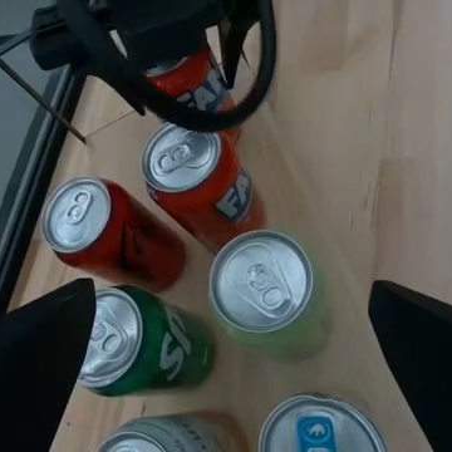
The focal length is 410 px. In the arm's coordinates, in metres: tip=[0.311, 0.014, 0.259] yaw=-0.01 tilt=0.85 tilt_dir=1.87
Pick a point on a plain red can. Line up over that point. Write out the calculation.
Plain red can: pixel (103, 231)
Where the gripper would land: (316, 381)
Offset right in the image ≈ -0.112 m
Offset up in the image ≈ 0.084 m
Image right, in the arm's axes = (cos(yaw), sin(yaw)) = (cos(-0.01), sin(-0.01)) = (1.000, -0.010)
Image up, in the arm's axes = (-sin(yaw), cos(yaw)) = (0.010, 1.000)
Move = offset right × image right + offset up × image up = -0.112 × (1.000, -0.010) + 0.084 × (0.010, 1.000) = (-0.111, 0.085) m
Goal = tip + move = (0.311, 0.014) + (-0.111, 0.085) = (0.200, 0.099) m
Length of the move = √((-0.111)² + 0.085²) = 0.140 m
Lined up to begin with (within 0.02 m)? 0.140 ≥ 0.02, so no
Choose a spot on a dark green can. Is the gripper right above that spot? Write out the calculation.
Dark green can: pixel (134, 342)
Where the gripper would land: (316, 381)
Offset right in the image ≈ -0.085 m
Offset up in the image ≈ 0.012 m
Image right, in the arm's axes = (cos(yaw), sin(yaw)) = (cos(-0.01), sin(-0.01)) = (1.000, -0.010)
Image up, in the arm's axes = (-sin(yaw), cos(yaw)) = (0.010, 1.000)
Move = offset right × image right + offset up × image up = -0.085 × (1.000, -0.010) + 0.012 × (0.010, 1.000) = (-0.085, 0.013) m
Goal = tip + move = (0.311, 0.014) + (-0.085, 0.013) = (0.226, 0.027) m
Length of the move = √((-0.085)² + 0.013²) = 0.086 m
Lined up (within 0.02 m)? 0.086 ≥ 0.02, so no
